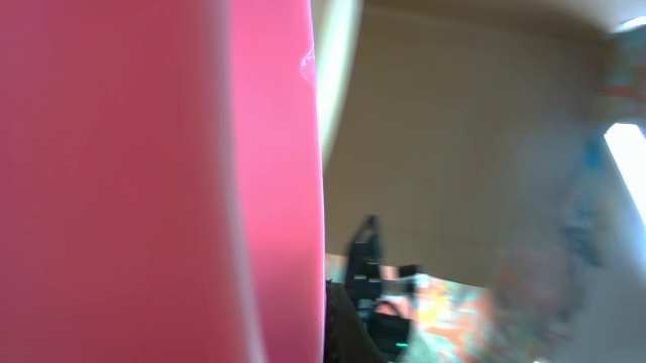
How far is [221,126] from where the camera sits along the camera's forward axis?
6.5cm

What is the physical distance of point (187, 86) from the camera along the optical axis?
0.061m

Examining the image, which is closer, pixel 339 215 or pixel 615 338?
pixel 339 215

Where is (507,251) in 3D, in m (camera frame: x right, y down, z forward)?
(0.593, 0.224, 1.053)

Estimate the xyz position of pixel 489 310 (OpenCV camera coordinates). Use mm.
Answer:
(1353, 1047, 2665)

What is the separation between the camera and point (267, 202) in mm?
73

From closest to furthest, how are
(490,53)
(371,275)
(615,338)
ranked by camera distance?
(371,275)
(490,53)
(615,338)

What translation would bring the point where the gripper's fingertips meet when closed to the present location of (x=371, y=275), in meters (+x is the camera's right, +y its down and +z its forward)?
(0.072, 0.104, 0.389)

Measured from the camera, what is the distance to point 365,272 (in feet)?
1.604

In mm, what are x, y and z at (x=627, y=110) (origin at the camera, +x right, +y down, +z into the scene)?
(2108, -502, 2253)

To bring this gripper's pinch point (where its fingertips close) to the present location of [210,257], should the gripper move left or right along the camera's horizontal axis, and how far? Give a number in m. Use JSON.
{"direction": "left", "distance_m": 0.020}

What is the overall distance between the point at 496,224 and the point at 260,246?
1.121 metres

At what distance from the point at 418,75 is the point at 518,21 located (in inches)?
11.40

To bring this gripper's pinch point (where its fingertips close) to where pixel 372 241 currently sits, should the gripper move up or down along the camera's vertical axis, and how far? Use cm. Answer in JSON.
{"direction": "down", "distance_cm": 6.3}

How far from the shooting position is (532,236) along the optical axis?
1.032 m

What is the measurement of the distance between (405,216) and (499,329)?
90.08 inches

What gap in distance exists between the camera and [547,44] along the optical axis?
0.900 m

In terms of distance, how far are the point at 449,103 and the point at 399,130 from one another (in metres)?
0.164

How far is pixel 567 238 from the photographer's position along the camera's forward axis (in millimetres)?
2489

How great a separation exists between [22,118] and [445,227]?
109.9 centimetres

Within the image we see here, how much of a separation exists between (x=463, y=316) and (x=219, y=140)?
10.177 feet

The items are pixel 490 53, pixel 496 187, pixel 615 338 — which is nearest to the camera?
pixel 490 53

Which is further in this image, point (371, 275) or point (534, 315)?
point (534, 315)

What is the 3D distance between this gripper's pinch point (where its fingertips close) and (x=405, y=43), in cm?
98.4

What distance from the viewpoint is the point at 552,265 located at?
2535 millimetres

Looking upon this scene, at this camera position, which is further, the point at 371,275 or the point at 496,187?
the point at 496,187

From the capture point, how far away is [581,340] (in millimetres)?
2569
